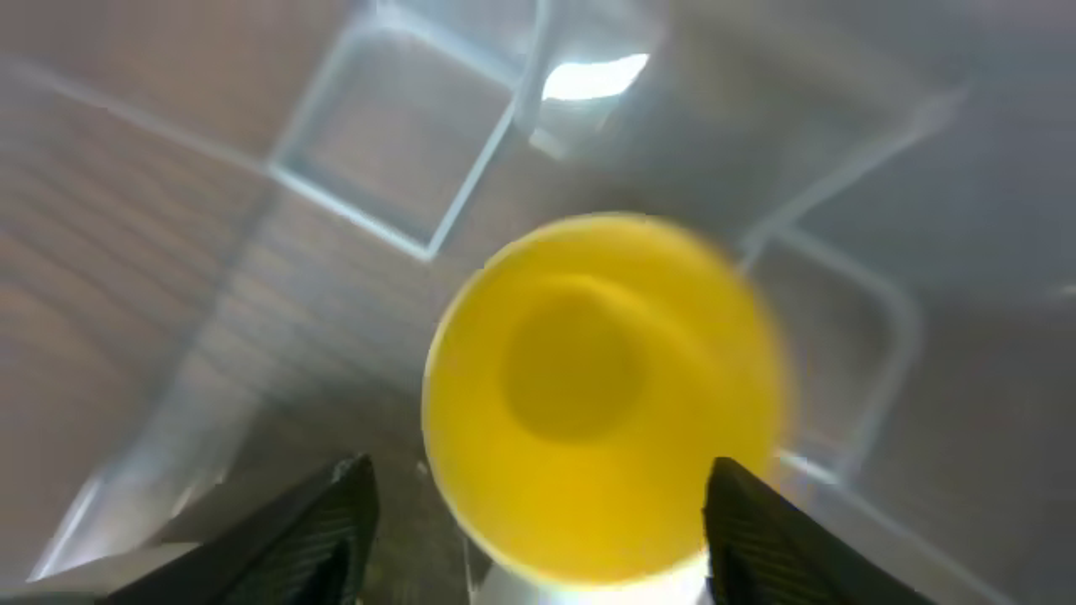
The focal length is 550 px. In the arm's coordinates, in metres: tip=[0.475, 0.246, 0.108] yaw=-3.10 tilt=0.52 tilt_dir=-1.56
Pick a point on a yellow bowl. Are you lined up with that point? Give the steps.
Yellow bowl: pixel (562, 419)
Where the gripper would land: (528, 425)
Gap right in the image: about 0.012 m
Gap up in the image: about 0.002 m
Image right, in the arm's axes = (cos(yaw), sin(yaw)) = (cos(-3.10), sin(-3.10)) = (-0.999, -0.042)
Image up, in the arm's axes = (-sin(yaw), cos(yaw)) = (0.042, -0.999)
Move = gap right * image right + gap up * image up = 0.012 * (-0.999, -0.042) + 0.002 * (0.042, -0.999) = (-0.012, -0.003) m
Goal = tip + move = (0.475, 0.246) + (-0.012, -0.003) = (0.463, 0.243) m
Length of the move = sqrt((-0.012)^2 + (-0.003)^2) = 0.012 m
Lined up (within 0.02 m)? 0.012 < 0.02, so yes
